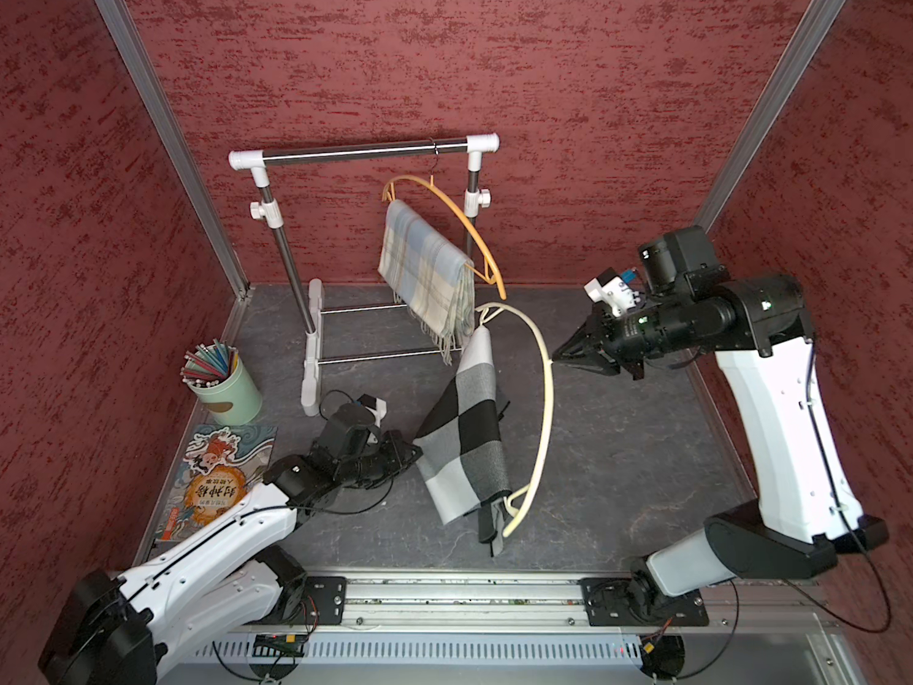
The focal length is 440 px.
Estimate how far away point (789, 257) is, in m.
0.846
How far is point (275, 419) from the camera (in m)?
0.975
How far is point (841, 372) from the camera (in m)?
0.734
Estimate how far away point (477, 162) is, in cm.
76.3
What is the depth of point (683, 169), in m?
0.996
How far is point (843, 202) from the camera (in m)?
0.735
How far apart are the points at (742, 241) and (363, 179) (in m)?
0.851
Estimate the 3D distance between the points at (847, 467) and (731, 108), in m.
0.696
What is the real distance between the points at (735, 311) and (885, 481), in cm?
54.4
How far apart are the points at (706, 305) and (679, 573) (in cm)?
40.9
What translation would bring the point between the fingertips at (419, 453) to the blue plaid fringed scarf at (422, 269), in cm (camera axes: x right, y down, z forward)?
0.1, -34.6, 12.4
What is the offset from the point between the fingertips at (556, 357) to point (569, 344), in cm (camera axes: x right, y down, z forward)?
1.3, -2.0, -2.0
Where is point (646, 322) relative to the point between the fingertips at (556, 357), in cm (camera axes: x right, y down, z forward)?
7.1, -4.9, -11.5
